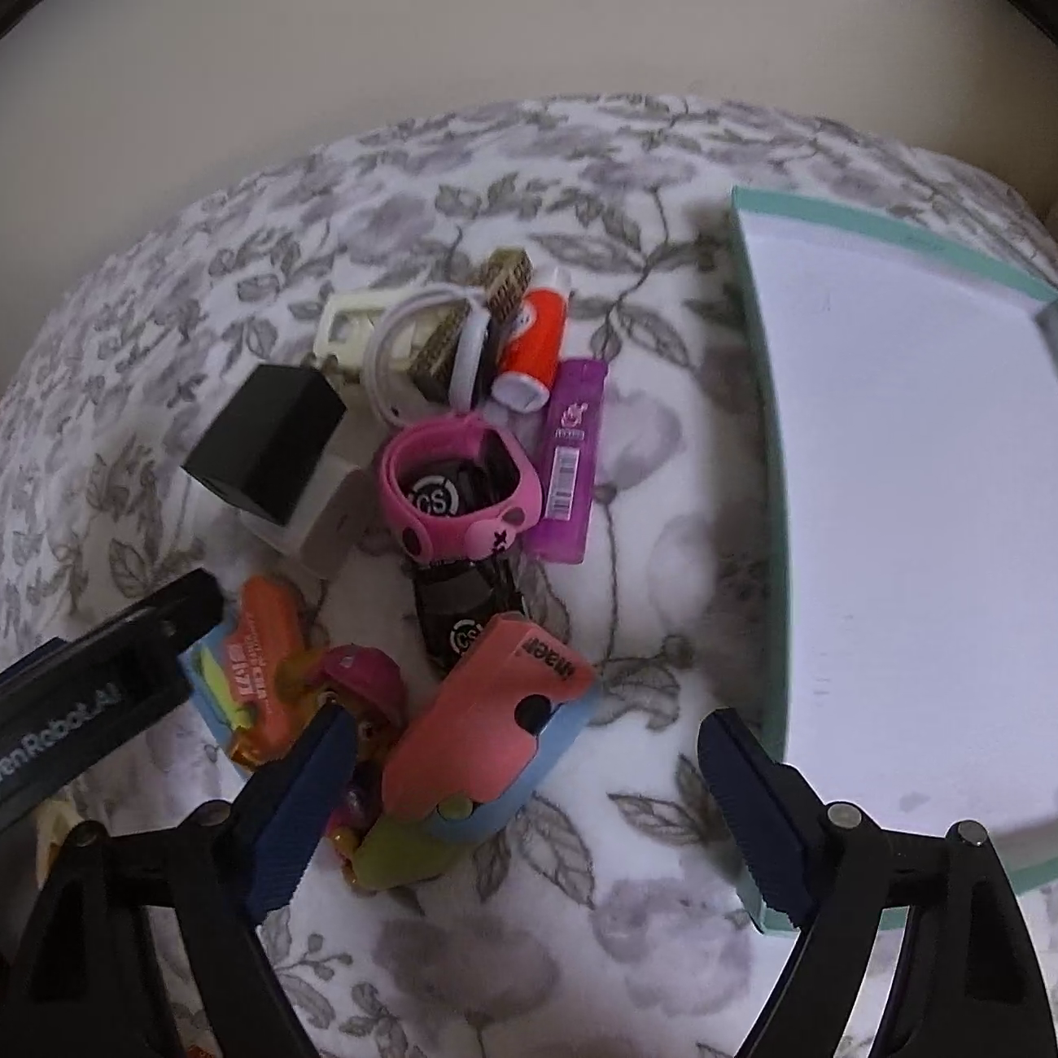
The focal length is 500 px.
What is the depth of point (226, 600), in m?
0.19
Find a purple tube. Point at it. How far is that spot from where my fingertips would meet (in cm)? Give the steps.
Where the fingertips would meet: at (528, 712), depth ≈ 12.9 cm
Purple tube: at (566, 461), depth ≈ 16.4 cm
Ahead = object depth - fingertip depth = 16.4 - 12.9 = 3.5 cm
Right of the fingertips ≈ 1.3 cm
Down from the fingertips ≈ -7.4 cm
Distance = √(ahead² + right² + down²) = √(3.5² + 1.3² + (-7.4)²) = 8.3 cm
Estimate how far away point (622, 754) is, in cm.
14.6
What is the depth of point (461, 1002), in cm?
12.8
